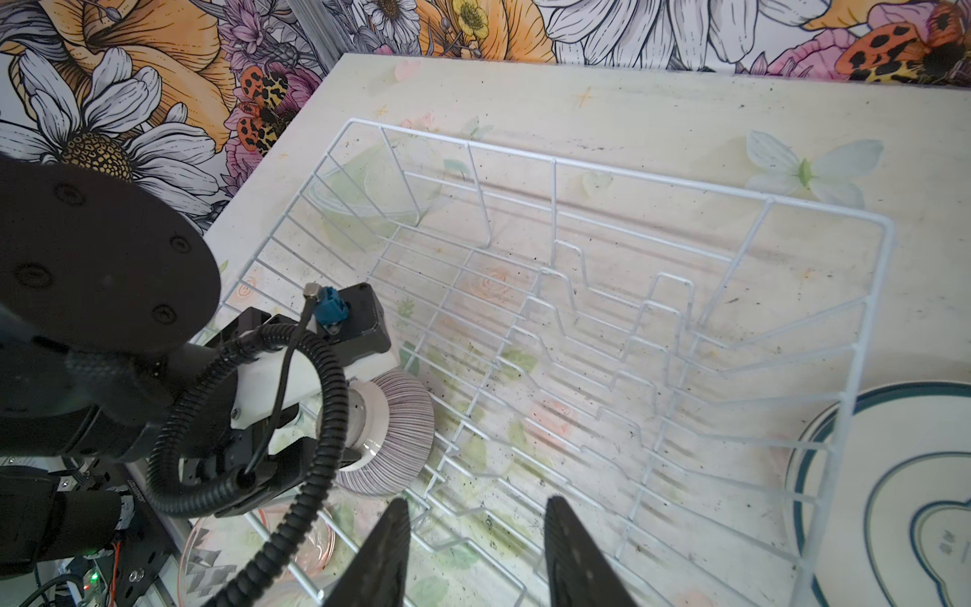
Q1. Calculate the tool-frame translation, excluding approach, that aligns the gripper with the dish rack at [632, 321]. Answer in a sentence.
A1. You'd move 5.9 inches right and 2.2 inches down.

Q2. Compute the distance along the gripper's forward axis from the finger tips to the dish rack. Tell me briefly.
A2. 8.7 inches or so.

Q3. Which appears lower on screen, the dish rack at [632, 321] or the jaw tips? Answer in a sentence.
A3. The jaw tips are lower in the 2D image.

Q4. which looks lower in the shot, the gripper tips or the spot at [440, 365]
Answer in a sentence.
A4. In the shot, the gripper tips appear lower than the spot at [440, 365].

